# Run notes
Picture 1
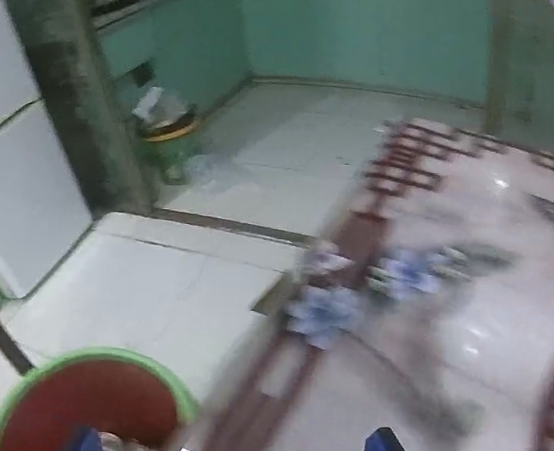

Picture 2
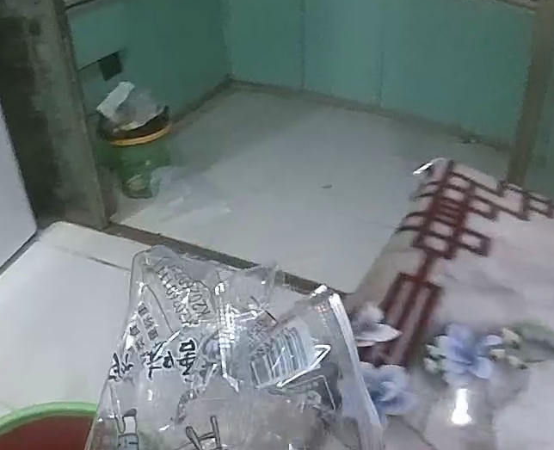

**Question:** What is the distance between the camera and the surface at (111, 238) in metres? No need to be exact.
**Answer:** 1.7

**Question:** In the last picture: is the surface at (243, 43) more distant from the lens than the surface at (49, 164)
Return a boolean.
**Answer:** true

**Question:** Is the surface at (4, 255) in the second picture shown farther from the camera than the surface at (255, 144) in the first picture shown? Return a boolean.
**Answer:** false

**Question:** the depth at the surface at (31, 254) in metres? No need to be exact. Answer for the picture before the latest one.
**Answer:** 1.6

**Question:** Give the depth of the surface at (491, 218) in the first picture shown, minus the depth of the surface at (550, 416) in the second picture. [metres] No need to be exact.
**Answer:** 0.1

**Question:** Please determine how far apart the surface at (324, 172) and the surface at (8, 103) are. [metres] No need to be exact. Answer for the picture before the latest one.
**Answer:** 1.3

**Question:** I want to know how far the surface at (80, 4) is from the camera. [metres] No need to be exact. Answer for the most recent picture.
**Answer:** 1.7

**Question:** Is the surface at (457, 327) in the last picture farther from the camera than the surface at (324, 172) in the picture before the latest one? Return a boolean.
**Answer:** false

